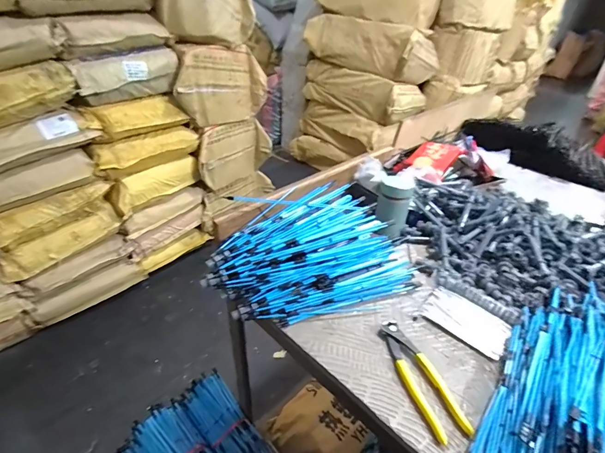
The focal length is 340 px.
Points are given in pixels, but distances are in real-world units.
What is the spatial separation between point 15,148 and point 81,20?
452mm

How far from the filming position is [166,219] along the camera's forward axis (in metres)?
1.510

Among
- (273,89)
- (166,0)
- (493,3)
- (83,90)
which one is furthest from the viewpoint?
(273,89)

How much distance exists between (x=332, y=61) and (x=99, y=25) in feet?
4.523

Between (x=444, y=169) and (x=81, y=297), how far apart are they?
4.589 feet

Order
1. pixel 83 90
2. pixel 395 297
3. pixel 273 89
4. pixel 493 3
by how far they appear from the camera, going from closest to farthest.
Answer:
pixel 395 297, pixel 83 90, pixel 493 3, pixel 273 89

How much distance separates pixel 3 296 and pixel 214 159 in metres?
0.911

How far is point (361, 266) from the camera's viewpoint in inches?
22.44

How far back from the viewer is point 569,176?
36.75 inches

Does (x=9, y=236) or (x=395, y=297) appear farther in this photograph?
(x=9, y=236)

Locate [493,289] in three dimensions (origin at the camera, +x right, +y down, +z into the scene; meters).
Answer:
(0.325, 0.108, 0.577)

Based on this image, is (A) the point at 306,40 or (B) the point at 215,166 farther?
(A) the point at 306,40

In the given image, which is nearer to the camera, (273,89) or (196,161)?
(196,161)

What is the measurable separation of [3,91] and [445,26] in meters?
2.132

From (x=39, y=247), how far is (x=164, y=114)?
656 mm

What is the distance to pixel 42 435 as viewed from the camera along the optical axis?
1066 millimetres

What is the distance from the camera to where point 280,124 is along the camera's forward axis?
101.46 inches

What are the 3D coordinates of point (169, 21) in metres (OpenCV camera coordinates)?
(-0.502, -0.777, 1.287)

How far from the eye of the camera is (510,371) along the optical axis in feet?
1.425

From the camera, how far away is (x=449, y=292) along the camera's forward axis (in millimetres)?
582

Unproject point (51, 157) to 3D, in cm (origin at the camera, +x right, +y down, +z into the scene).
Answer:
(-84.0, -22.9, 113.7)

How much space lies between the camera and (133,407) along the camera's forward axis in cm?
113.6

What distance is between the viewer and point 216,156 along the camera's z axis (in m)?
1.561
